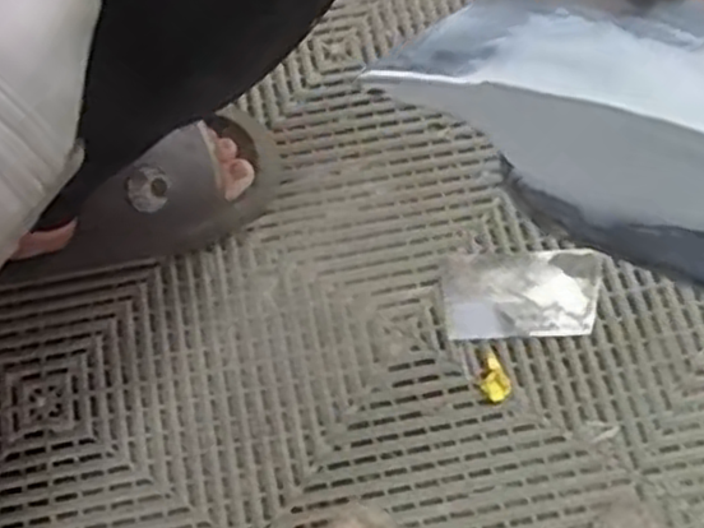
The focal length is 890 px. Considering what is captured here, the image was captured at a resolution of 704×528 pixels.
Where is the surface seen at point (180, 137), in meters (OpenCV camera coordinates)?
(-0.130, -0.096, 0.676)

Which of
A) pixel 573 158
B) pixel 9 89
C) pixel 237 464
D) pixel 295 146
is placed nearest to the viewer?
pixel 573 158

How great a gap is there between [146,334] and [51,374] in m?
0.076

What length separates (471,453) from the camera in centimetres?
65.4

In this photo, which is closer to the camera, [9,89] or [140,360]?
[9,89]

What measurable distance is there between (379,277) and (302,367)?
94 millimetres

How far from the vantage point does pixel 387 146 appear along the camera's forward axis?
750 millimetres

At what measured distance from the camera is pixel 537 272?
0.704m

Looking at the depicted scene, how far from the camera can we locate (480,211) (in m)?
0.728

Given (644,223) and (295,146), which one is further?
(295,146)

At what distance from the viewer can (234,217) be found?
71.5 cm

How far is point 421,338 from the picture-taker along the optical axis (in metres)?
0.685

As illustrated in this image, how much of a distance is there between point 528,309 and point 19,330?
393mm

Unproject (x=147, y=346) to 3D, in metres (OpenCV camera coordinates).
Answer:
(-0.158, 0.064, 0.686)

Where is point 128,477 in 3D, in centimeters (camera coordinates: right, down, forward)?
(-16.4, 15.6, 64.9)

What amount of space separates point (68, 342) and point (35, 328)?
29mm

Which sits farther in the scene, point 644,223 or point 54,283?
point 54,283

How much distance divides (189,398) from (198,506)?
3.20 inches

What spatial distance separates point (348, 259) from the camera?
0.716 meters

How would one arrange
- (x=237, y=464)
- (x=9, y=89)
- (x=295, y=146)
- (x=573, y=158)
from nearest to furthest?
(x=573, y=158), (x=9, y=89), (x=237, y=464), (x=295, y=146)

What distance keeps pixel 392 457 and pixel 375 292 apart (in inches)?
5.08

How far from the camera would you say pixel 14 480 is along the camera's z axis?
0.646 meters

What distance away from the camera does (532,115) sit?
0.532 feet
